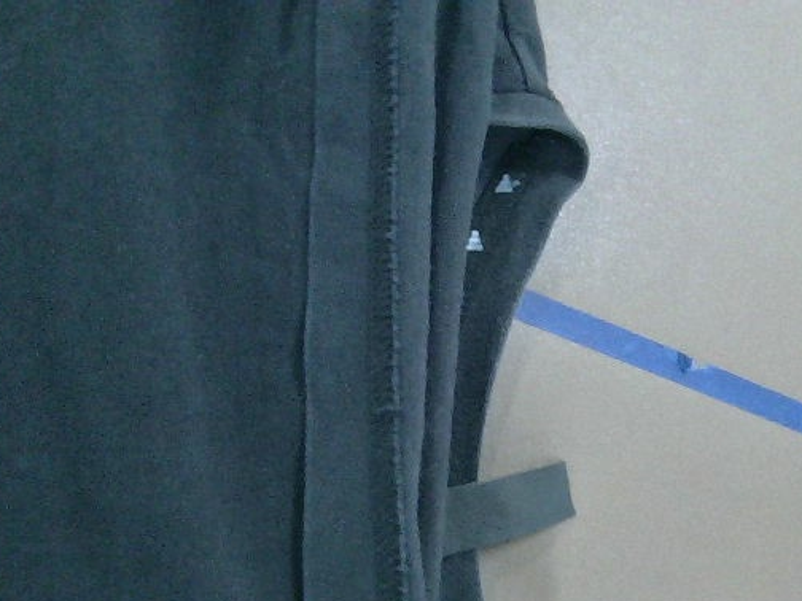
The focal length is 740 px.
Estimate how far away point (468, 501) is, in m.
0.187
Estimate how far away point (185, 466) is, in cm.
15.8
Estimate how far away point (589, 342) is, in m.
0.216
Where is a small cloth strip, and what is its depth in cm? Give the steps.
Pixel: (508, 507)
Edges: (498, 479), (512, 541)
Apparent size = √((512 - 498)² + (541 - 479)²) = 64 px
True size ≈ 1.7 cm
Distance = focal length · true size / apparent size = 740 · 1.7 / 64 = 19.7 cm
